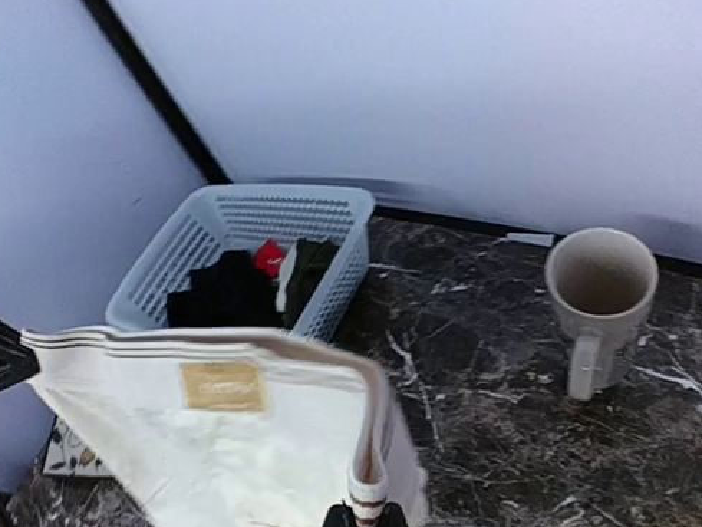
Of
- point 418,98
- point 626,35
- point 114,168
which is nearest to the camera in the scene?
point 626,35

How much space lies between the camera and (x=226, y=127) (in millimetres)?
801

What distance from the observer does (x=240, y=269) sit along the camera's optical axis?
0.68m

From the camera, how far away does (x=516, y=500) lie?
1.276ft

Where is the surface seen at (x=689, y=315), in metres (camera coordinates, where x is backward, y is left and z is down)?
(-0.428, -0.354, 0.049)

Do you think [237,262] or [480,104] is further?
[237,262]

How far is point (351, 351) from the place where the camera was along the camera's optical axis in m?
0.57

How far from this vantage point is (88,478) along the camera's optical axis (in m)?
0.59

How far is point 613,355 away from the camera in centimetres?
36.4

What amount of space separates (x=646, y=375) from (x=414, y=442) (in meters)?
0.24

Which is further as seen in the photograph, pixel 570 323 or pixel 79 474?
pixel 79 474

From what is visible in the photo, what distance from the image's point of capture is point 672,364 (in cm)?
40.6

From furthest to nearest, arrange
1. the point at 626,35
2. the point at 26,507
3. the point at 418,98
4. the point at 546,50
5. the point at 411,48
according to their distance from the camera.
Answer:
the point at 26,507 → the point at 418,98 → the point at 411,48 → the point at 546,50 → the point at 626,35

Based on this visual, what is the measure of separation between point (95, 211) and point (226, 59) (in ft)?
1.12

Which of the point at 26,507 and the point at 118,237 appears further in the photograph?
the point at 118,237

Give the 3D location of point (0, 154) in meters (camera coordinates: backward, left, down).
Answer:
(-0.608, 0.532, -0.173)

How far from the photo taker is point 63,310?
0.74m

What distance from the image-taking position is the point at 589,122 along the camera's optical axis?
0.44m

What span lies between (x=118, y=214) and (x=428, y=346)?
590 mm

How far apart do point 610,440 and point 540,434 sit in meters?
0.07

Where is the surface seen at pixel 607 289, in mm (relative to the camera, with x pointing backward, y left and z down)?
(-391, -225, 20)

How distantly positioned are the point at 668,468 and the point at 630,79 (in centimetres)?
35.2

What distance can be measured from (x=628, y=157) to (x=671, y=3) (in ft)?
0.57
